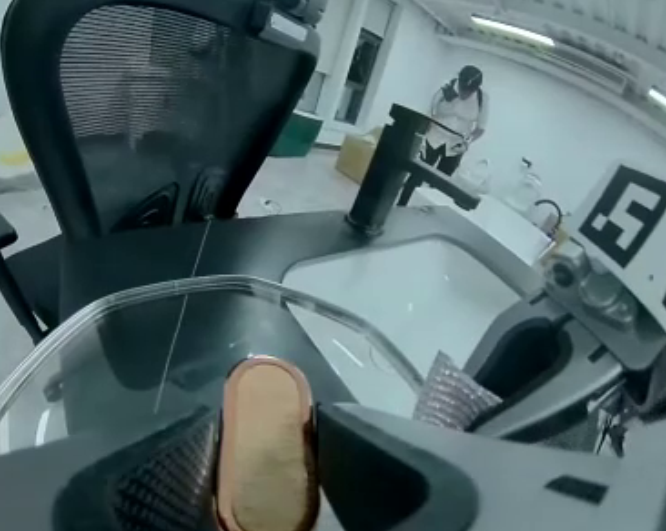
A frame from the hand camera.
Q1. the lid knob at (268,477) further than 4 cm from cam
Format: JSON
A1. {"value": true}

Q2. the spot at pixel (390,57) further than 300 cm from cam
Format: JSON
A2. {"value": true}

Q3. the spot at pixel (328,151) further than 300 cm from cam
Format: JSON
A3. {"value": true}

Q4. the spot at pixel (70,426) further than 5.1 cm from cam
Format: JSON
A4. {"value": true}

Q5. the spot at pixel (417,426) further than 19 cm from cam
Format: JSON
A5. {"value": false}

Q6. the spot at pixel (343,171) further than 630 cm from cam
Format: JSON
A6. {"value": false}

